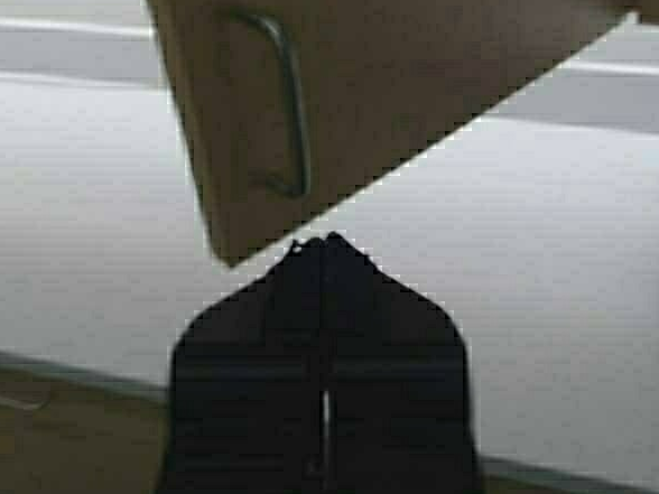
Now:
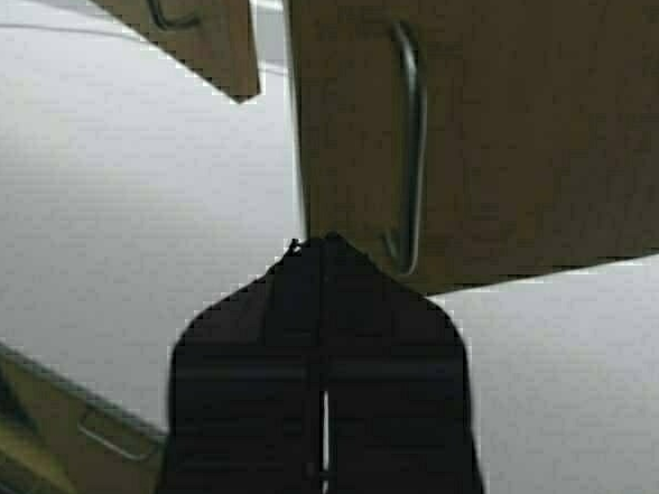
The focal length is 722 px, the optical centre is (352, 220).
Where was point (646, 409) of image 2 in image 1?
[429, 272]
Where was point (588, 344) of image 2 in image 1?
[381, 237]
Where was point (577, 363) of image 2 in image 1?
[374, 252]
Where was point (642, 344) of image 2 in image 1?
[422, 229]
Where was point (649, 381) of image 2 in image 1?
[430, 253]
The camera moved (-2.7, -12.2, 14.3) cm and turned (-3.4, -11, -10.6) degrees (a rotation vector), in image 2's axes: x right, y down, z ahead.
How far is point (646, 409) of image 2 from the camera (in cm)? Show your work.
In image 1: (429, 272)
Lens distortion: small
With the camera's turn undone = (429, 272) rotated by (3.4, 11, 10.6) degrees = (565, 257)
Parallax in y = 257 - 409 = -152 px
Pixels from centre = 257 - 220 = 37 px
Depth = (focal length * move down - pixels from centre * move ahead) / parallax = (722 * (-12.2) - 37 * 14.3) / (-152) = (-8808.4 - 529.1) / (-152) = -9337.5 / (-152) = 61.4 cm
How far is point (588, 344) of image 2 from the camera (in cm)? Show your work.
In image 1: (381, 237)
Lens distortion: small
With the camera's turn undone = (381, 237) rotated by (3.4, 11, 10.6) degrees = (522, 212)
Parallax in y = 212 - 344 = -132 px
Pixels from centre = 212 - 220 = -8 px
Depth = (focal length * move down - pixels from centre * move ahead) / parallax = (722 * (-12.2) - (-8) * 14.3) / (-132) = (-8808.4 - (-114.4)) / (-132) = -8694 / (-132) = 65.9 cm
